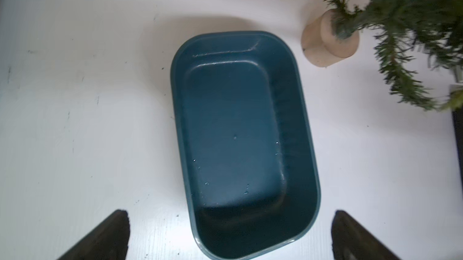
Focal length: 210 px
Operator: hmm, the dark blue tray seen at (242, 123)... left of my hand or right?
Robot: right
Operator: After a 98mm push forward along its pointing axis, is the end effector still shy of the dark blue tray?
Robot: Yes
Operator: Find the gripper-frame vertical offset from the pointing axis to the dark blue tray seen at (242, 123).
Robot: Down 73mm
